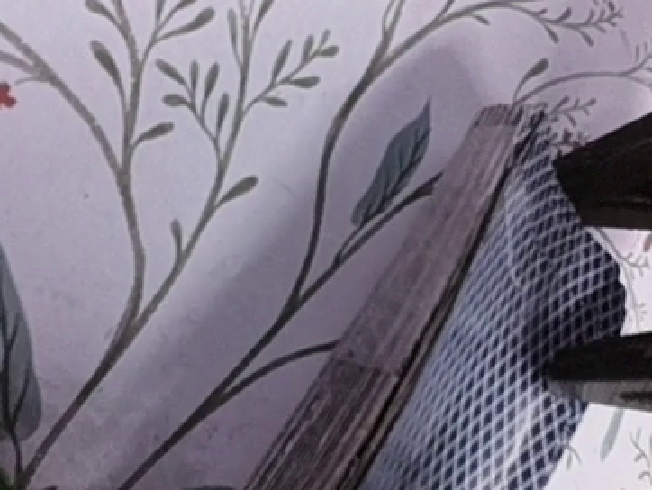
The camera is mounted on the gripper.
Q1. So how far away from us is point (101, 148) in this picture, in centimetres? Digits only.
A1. 8

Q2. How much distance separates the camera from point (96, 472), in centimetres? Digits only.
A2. 8

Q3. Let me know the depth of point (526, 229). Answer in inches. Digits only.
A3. 4

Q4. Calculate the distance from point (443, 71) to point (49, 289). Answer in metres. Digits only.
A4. 0.08

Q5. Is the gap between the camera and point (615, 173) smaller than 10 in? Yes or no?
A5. Yes

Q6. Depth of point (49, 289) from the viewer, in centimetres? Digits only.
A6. 8

